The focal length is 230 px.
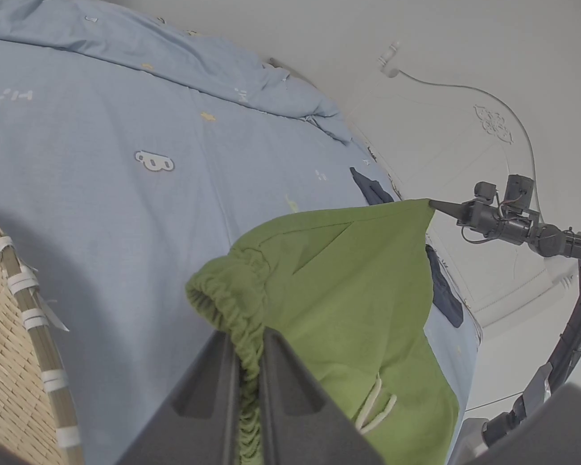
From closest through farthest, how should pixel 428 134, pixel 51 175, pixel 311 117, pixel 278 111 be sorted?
pixel 51 175, pixel 278 111, pixel 311 117, pixel 428 134

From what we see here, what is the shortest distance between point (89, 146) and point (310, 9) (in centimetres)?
168.6

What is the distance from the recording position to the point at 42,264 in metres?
0.114

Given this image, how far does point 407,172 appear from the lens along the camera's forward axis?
3.484 feet

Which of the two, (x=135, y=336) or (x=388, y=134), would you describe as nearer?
(x=135, y=336)

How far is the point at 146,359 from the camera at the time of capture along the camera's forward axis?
0.465ft

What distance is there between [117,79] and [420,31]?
1479 mm

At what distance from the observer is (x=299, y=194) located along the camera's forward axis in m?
0.432

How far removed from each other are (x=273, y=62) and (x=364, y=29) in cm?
66.1

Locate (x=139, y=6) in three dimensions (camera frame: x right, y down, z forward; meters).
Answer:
(-0.758, -1.205, 0.705)

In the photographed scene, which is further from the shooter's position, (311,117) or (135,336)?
(311,117)

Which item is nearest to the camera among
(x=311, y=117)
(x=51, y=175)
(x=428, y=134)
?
(x=51, y=175)

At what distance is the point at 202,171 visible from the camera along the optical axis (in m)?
0.292

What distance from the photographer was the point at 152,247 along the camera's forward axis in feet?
0.628

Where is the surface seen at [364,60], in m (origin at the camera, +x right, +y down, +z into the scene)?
(0.505, -1.038, 1.199)

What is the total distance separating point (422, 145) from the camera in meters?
1.001

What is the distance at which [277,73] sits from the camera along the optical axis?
658mm

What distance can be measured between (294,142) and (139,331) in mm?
549

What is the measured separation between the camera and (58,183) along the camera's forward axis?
147 mm

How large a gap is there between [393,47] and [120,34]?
136.9 cm

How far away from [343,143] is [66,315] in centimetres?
100.6

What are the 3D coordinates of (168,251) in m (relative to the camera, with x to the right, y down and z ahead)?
(-0.115, 0.021, 0.201)

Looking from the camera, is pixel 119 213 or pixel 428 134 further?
pixel 428 134
